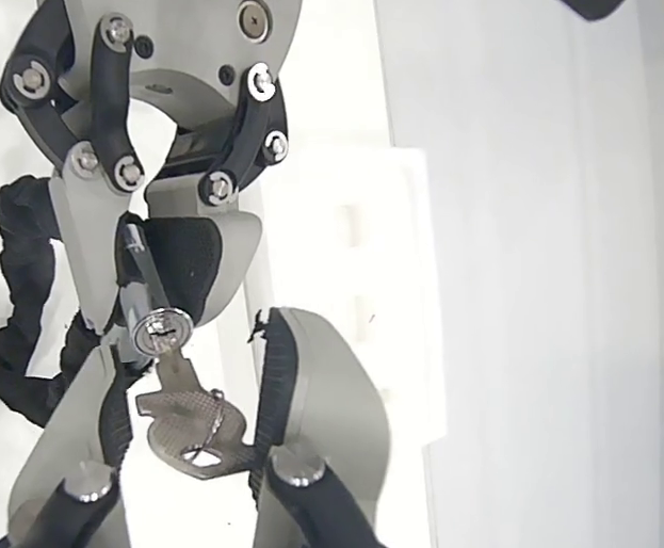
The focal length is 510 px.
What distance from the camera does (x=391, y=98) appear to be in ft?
4.77

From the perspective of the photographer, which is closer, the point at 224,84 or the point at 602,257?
the point at 224,84

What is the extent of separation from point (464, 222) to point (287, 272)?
125.4cm

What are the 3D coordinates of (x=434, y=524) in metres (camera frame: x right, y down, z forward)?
(0.308, 0.743, 1.511)

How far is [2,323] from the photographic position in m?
0.33

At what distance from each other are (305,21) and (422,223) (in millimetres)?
225

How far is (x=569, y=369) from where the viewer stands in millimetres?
1973

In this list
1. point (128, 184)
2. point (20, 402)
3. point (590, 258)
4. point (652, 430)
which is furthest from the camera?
point (652, 430)

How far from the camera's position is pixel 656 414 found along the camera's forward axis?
2.42 meters

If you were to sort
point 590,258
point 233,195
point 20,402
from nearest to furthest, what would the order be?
point 233,195 → point 20,402 → point 590,258

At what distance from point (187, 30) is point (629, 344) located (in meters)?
2.47

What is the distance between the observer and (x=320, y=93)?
1.737 feet

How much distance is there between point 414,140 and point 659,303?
5.178ft

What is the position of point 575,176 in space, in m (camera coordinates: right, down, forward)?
(0.831, -0.331, 2.017)

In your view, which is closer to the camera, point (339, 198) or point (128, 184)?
point (128, 184)

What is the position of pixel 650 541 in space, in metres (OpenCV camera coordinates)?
(1.456, 1.210, 2.418)

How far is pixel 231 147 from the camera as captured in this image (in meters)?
0.16

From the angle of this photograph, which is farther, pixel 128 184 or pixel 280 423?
pixel 128 184

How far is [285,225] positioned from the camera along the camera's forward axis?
448mm

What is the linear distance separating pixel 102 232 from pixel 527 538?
80.65 inches

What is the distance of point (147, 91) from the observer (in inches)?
5.97

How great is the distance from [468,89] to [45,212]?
164.2 centimetres

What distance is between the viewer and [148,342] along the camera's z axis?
0.14 meters
